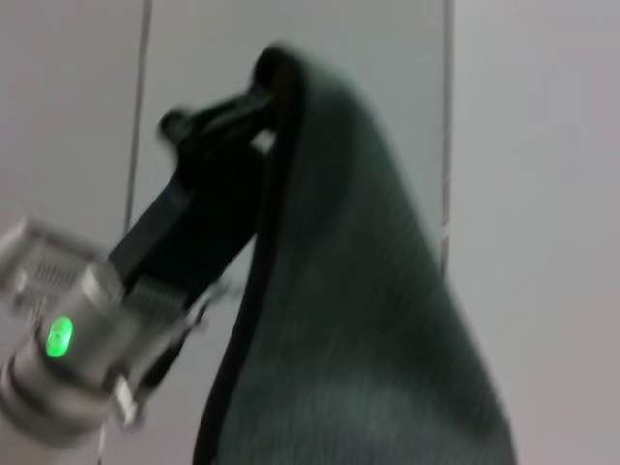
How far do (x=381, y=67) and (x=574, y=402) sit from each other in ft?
1.55

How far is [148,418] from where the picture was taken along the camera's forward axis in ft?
2.08

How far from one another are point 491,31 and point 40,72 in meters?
0.50

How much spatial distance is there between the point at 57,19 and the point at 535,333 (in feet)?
1.95

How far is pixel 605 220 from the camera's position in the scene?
0.53 meters

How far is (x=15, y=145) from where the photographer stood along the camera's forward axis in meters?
0.59

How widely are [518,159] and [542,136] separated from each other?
3.9cm

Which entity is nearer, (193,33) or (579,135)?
(579,135)

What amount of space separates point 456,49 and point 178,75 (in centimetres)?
34.7

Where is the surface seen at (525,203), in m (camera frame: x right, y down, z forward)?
(0.218, -0.032, 0.616)

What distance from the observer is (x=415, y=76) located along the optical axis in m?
0.80

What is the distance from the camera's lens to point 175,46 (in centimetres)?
67.6

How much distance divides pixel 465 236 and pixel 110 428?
450mm

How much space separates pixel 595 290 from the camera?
0.53 m

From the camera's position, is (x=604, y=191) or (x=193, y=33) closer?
(x=604, y=191)

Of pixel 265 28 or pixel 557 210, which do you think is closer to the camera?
pixel 557 210

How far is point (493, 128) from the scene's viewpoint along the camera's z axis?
2.196 ft

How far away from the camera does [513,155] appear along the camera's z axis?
2.091 feet

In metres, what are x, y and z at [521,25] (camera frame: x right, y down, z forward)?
(0.224, -0.227, 0.645)

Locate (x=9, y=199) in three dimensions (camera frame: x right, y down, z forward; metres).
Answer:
(-0.302, -0.035, 0.582)

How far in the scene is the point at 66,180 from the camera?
23.87 inches
